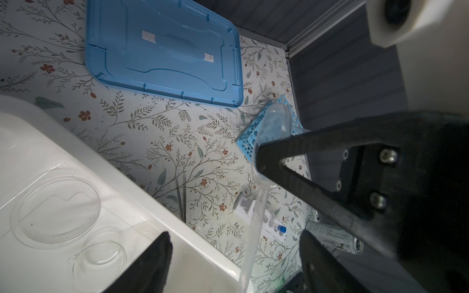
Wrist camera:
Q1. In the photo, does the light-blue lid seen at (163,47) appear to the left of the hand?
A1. yes

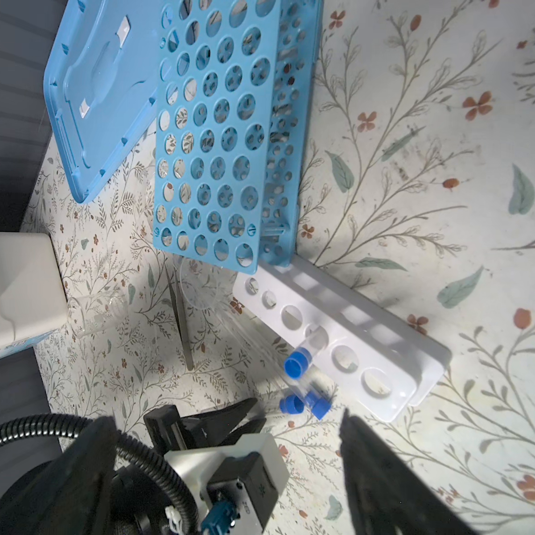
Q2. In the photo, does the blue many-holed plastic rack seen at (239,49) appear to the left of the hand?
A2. no

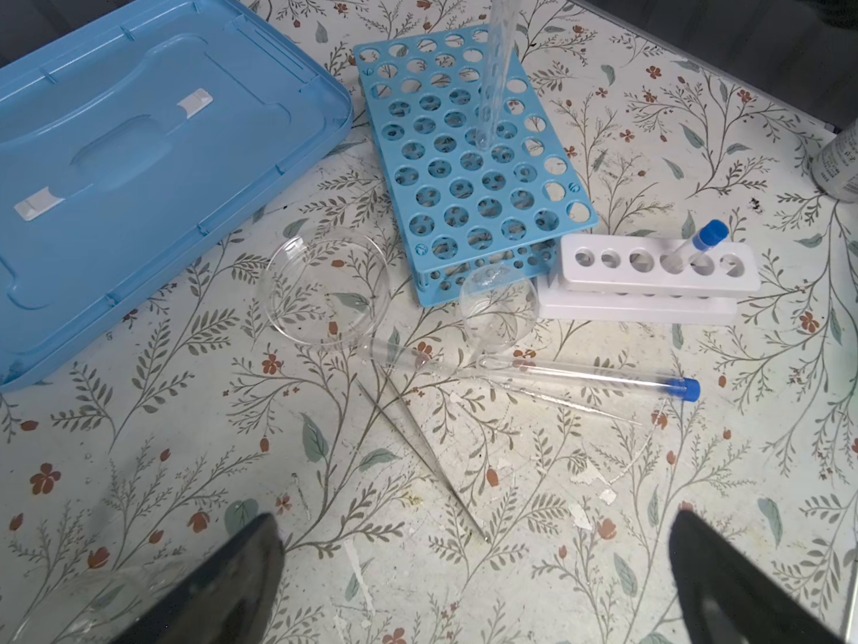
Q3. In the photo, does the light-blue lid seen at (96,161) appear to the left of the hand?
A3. yes

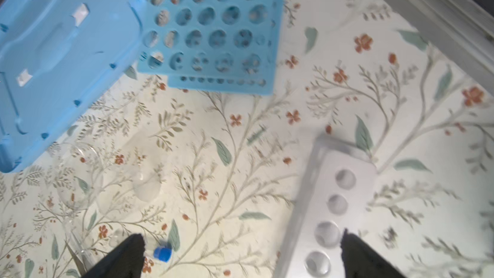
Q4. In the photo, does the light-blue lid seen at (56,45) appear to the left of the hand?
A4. yes

